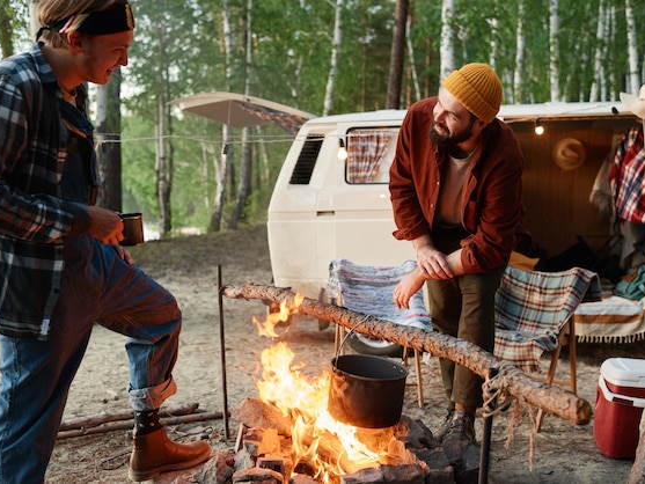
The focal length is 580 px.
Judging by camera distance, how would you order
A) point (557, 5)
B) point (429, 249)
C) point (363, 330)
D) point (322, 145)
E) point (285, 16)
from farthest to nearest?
point (285, 16) > point (557, 5) > point (322, 145) > point (429, 249) > point (363, 330)

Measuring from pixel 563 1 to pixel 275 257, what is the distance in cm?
1685

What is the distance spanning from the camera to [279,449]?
2784 mm

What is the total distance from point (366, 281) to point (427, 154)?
1.84m

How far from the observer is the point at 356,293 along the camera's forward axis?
461 centimetres

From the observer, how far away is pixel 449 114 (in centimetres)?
282

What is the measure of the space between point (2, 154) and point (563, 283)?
3.59 meters

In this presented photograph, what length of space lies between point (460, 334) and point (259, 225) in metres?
15.1

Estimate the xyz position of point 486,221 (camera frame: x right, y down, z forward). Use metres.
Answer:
(0.84, -0.10, 2.96)

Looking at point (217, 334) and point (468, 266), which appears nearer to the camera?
point (468, 266)

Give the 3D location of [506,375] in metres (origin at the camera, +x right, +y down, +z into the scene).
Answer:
(0.58, 0.42, 1.81)

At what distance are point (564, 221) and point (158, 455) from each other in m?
5.98

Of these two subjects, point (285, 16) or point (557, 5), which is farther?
point (285, 16)

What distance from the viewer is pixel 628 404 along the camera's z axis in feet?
10.7

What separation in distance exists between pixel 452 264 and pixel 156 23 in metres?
16.5

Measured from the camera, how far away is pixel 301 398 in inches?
122

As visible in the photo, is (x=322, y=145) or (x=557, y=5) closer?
(x=322, y=145)

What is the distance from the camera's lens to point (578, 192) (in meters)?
7.19

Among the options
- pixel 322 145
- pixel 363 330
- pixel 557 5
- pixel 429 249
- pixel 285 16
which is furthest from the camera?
pixel 285 16

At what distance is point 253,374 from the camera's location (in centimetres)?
478

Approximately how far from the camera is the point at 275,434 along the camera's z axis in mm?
2841

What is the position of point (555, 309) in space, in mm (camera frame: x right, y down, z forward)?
(1650, 480, 4099)

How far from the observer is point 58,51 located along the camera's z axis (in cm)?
207
